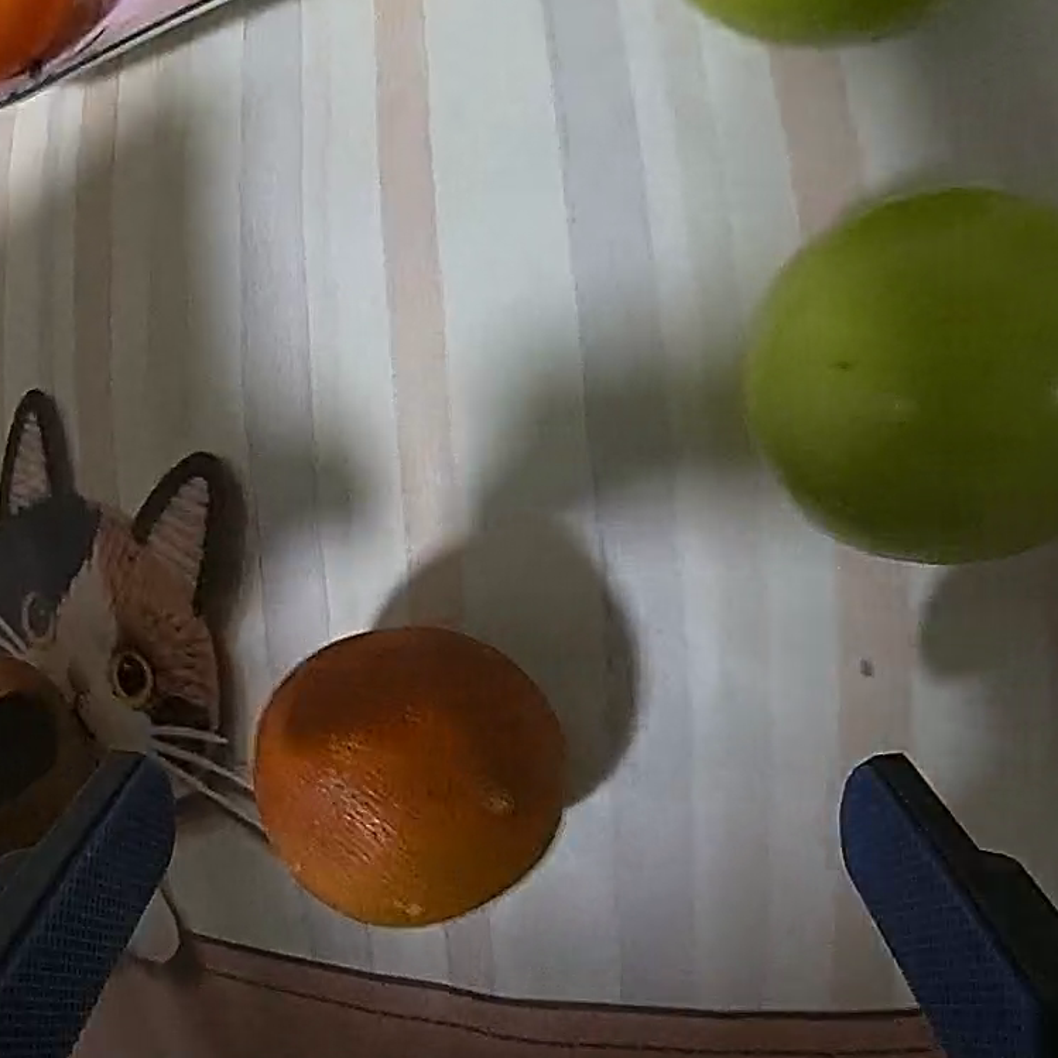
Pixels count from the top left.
In standard pixel coordinates, does the green apple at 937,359 have a smaller x-coordinate than the small orange at 411,755?

no

Which way should the wrist shift in the image, right or left, to go from hovering above the green apple to hovering above the small orange at 411,755?

left

In OpenGL-style texture coordinates with v = 0 at the bottom of the image, which has the smaller v, the green apple or the small orange at 411,755?

the small orange

